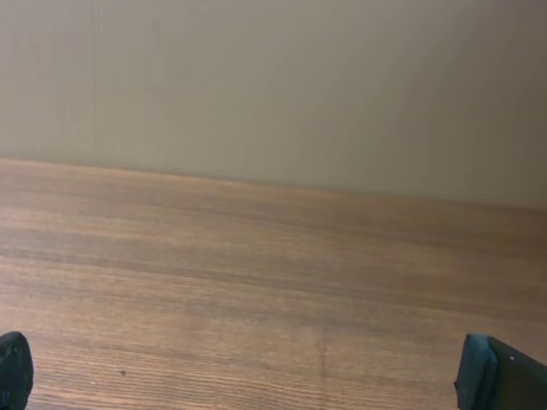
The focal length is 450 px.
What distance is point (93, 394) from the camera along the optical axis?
299 millimetres

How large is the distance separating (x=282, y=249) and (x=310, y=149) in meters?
0.188

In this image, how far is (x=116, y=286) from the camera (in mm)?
400

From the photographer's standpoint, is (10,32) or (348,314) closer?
(348,314)

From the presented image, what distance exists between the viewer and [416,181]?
0.646 metres

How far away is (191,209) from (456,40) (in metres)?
0.390

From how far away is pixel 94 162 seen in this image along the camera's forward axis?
625 mm

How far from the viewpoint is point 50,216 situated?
0.493 metres

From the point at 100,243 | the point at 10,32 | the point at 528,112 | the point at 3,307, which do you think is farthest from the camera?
the point at 528,112

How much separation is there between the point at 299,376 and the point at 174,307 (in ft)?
0.399

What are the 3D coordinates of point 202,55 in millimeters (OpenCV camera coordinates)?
(-91, -190, 563)

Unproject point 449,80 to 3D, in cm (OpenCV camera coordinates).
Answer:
(22.7, -16.1, 58.2)

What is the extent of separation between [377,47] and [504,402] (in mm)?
539

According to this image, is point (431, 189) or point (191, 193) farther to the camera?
point (431, 189)

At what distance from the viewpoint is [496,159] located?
632 mm

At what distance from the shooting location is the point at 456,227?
584 mm

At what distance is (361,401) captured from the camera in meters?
0.323
